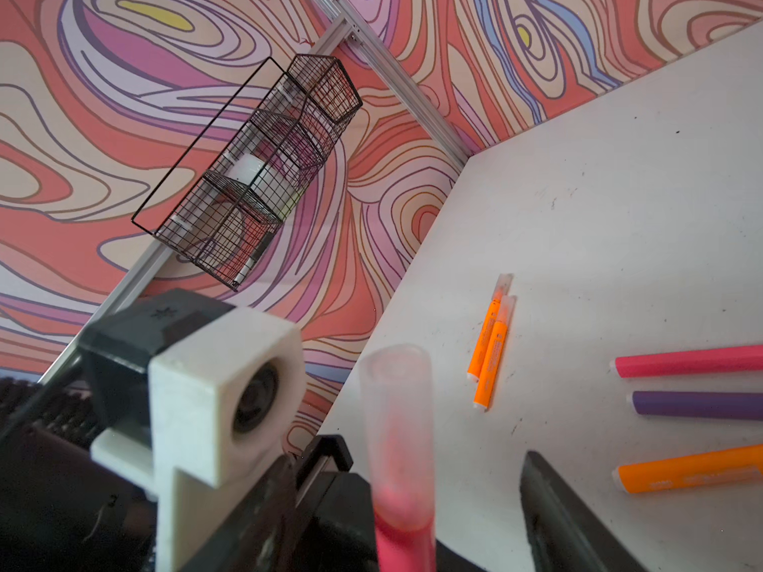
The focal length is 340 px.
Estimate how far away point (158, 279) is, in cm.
54.5
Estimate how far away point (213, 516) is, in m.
0.092
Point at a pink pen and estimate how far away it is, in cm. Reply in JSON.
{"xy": [754, 358], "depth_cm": 21.1}
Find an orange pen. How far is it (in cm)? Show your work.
Pixel: (490, 368)
Opposite edges: (480, 406), (507, 296)
Span in the image = √((507 - 480)² + (406 - 296)²) = 113 px
Actual span ≈ 13.0 cm
Depth = focal length × actual span / span in the image = 340 × 13.0 / 113 = 39.1 cm
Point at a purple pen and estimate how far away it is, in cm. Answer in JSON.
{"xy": [727, 406], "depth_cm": 20.8}
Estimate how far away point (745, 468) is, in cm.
18.8
